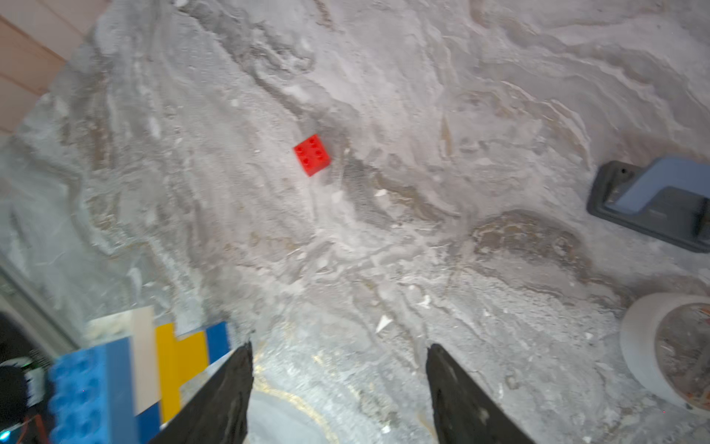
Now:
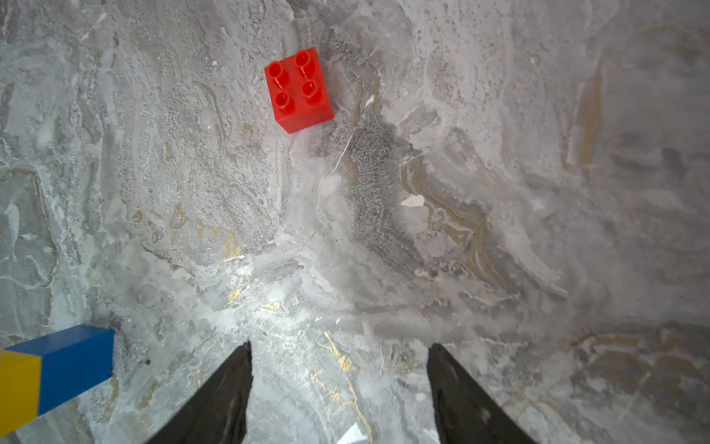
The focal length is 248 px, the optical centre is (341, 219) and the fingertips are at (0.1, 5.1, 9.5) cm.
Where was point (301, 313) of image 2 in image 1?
[339, 267]
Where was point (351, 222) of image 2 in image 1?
[353, 212]
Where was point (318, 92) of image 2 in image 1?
[323, 153]
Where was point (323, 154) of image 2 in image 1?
[330, 182]
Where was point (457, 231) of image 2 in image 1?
[405, 200]
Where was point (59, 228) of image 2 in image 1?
[172, 271]
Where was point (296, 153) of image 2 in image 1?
[315, 186]
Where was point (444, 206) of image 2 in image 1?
[396, 191]
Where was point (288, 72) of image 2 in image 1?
[306, 147]
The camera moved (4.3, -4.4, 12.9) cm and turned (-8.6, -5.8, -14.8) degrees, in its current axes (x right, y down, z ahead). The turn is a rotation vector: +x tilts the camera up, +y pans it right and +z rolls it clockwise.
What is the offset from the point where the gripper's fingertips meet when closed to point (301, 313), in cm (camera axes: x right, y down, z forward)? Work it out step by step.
In image 1: (339, 267)
Lens distortion: small
Corrected for the turn = (339, 267) rotated by (8.6, 5.8, 14.8) degrees = (356, 231)
Shift in y = 231 - 313 = -82 px
Pixels from centre = 231 - 219 = 12 px
Depth = (focal length * move down - pixels from centre * move ahead) / shift = (248 * (-4.4) - 12 * 12.9) / (-82) = (-1091.2 - 154.8) / (-82) = -1246 / (-82) = 15.2 cm
Right of the camera ~ -2.4 cm
Down from the camera ~ 5.3 cm
Offset = (right, down, depth) - fingertips = (-2.4, 5.3, 15.2) - (0.1, 5.1, 9.5) = (-2.5, 0.2, 5.7) cm
If I closed now, would that point be between the fingertips? no
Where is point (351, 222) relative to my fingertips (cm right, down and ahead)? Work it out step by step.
In image 1: (353, 212)
Lens distortion: small
Corrected for the turn = (353, 212) rotated by (8.6, 5.8, 14.8) degrees = (385, 181)
Shift in y = 181 - 222 = -41 px
Pixels from centre = 181 - 219 = -38 px
Depth = (focal length * move down - pixels from centre * move ahead) / shift = (248 * (-4.4) - (-38) * 12.9) / (-41) = (-1091.2 - (-490.2)) / (-41) = -601 / (-41) = 14.7 cm
Right of the camera = (x - centre x) * depth / focal length = (351 - 341) * 14.7 / 248 = 0.6 cm
Down from the camera = (y - centre y) * depth / focal length = (222 - 219) * 14.7 / 248 = 0.2 cm
Offset = (right, down, depth) - fingertips = (0.6, 0.2, 14.7) - (0.1, 5.1, 9.5) = (0.5, -4.9, 5.2) cm
If I closed now, would that point be between the fingertips? no
